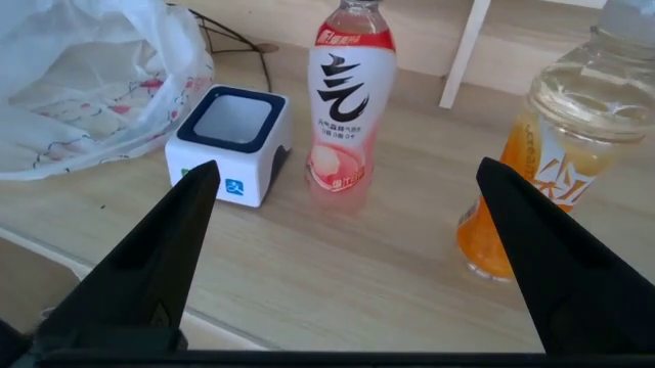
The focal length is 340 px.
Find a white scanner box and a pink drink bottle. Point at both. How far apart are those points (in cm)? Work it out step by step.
White scanner box: at (231, 143), depth ≈ 31.7 cm
Pink drink bottle: at (350, 103), depth ≈ 24.0 cm
Difference across the image ≈ 10.8 cm
Depth difference = 31.7 - 24.0 = 7.7 cm
Total distance = sqrt(difference across the image^2 + depth difference^2) = sqrt(10.8^2 + 7.7^2) = 13.3 cm
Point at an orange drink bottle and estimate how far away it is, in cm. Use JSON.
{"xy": [550, 165], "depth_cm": 18.9}
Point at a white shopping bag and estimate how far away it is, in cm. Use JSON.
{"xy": [87, 92], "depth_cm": 49.4}
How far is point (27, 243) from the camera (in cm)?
30.5
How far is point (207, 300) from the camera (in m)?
0.28
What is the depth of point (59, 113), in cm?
45.4
